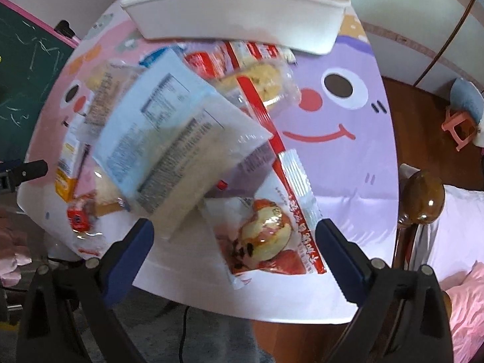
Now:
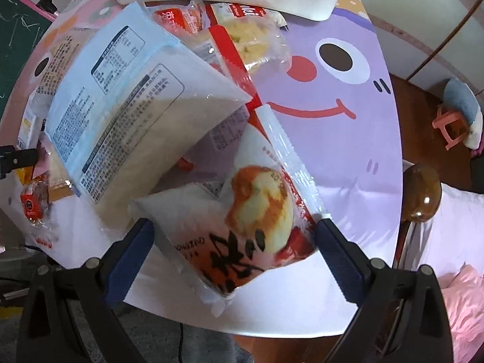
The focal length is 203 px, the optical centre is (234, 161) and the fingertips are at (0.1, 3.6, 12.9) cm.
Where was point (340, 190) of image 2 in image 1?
[343, 198]
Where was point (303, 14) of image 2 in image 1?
[309, 50]
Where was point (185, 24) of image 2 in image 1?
[213, 66]
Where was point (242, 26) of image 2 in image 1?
[260, 68]
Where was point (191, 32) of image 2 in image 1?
[218, 74]
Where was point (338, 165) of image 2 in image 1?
[340, 179]
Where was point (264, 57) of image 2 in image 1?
[279, 95]
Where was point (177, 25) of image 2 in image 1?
[207, 68]
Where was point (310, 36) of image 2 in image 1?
[316, 67]
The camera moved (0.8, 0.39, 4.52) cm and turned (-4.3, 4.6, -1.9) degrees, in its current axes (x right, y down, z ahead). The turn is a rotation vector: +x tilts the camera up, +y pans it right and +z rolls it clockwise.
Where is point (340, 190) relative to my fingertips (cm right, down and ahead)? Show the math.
Same point in image 1: (343, 198)
Lens distortion: too large to triangulate
Depth ≈ 14.6 cm
Right of the camera ≈ 8.5 cm
Down from the camera ≈ 2.3 cm
Offset = (right, down, depth) − fingertips = (8.5, 2.3, 14.6) − (0.1, 3.6, 12.9) = (8.4, -1.3, 1.7) cm
Is that point where the fingertips would close? no
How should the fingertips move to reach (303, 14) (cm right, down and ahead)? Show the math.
Same point in image 1: (309, 50)
Lens distortion: too large to triangulate
Depth ≈ 16.7 cm
Right of the camera ≈ 7.4 cm
Down from the camera ≈ -16.0 cm
Offset = (right, down, depth) − fingertips = (7.4, -16.0, 16.7) − (0.1, 3.6, 12.9) = (7.3, -19.6, 3.8) cm
Is that point where the fingertips would close? no
